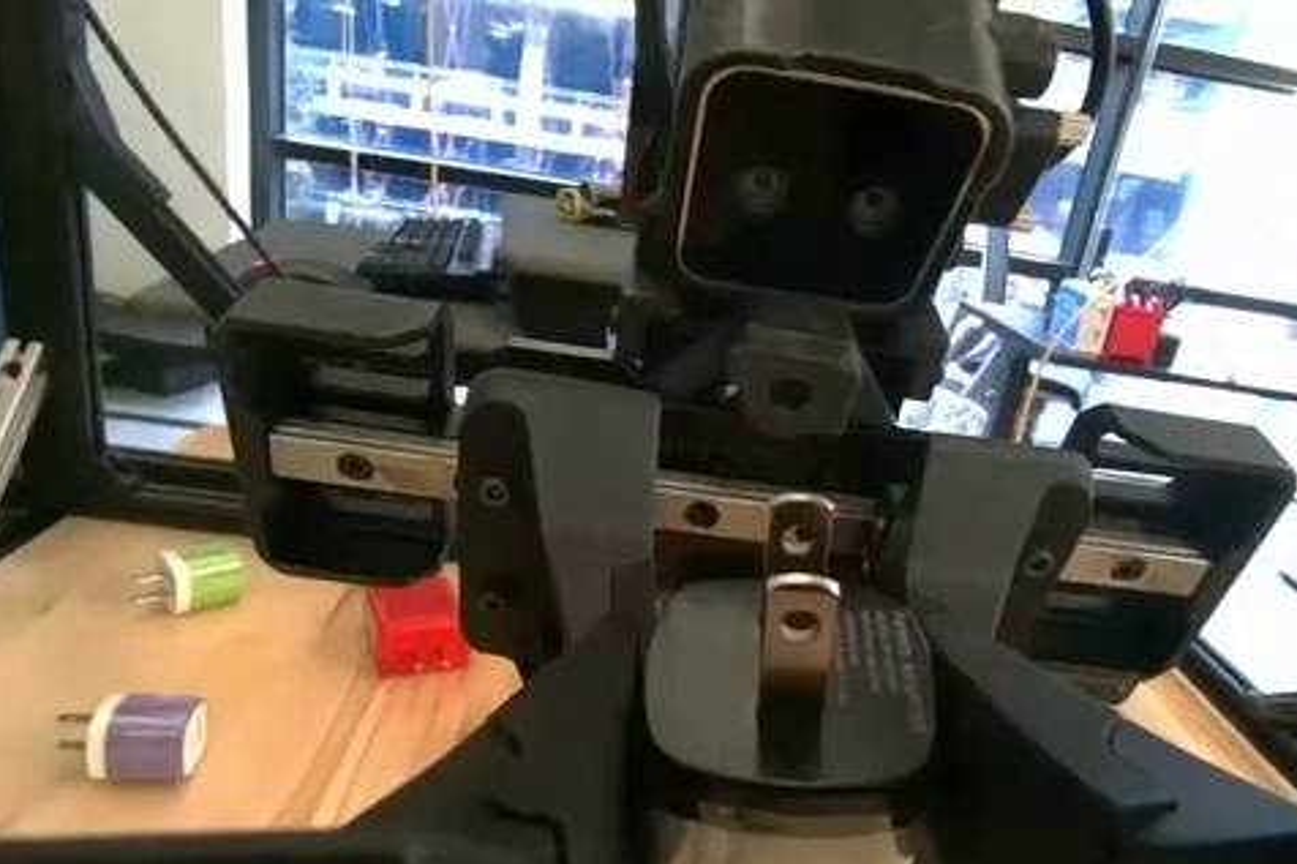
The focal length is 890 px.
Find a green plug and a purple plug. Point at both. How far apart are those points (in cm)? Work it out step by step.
Green plug: pixel (205, 579), depth ≈ 47.2 cm
Purple plug: pixel (140, 737), depth ≈ 34.8 cm
Difference in the image plane ≈ 6.7 cm
Depth difference = 47.2 − 34.8 = 12.4 cm
Straight-line distance = √(difference in the image plane² + depth difference²) = √(6.7² + 12.4²) = 14.1 cm
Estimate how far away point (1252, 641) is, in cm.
262.0
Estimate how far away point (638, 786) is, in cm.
8.6
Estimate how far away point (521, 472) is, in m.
0.14
